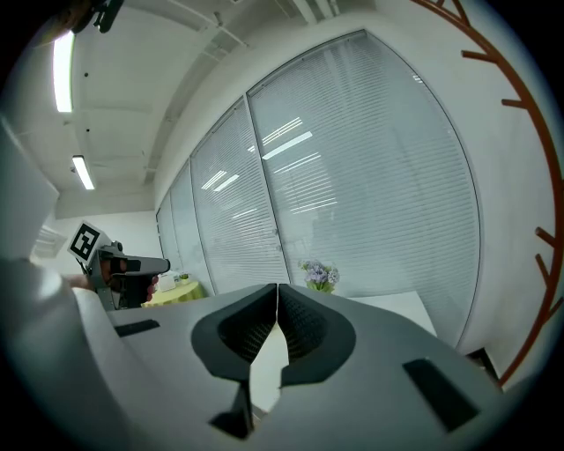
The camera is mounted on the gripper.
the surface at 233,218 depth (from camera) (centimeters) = 105.7
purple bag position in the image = can't see any purple bag
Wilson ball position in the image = no Wilson ball in view
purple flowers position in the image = 319,274
